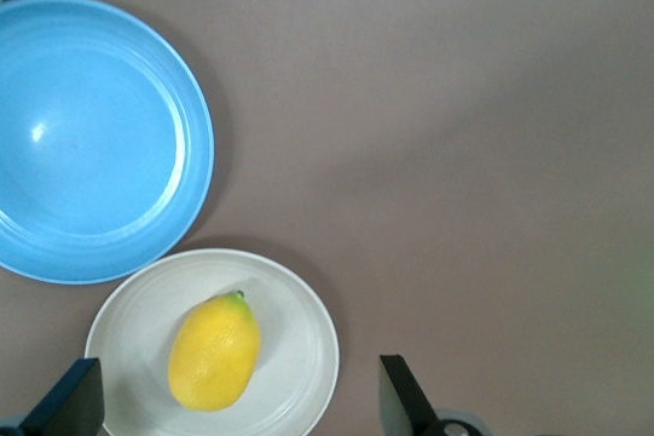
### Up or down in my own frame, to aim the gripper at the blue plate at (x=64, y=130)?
up

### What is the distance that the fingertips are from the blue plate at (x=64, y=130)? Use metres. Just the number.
0.232

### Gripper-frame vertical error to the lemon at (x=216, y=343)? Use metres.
0.057 down

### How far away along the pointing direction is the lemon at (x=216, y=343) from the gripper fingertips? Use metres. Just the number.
0.143

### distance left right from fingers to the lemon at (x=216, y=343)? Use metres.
0.025 left

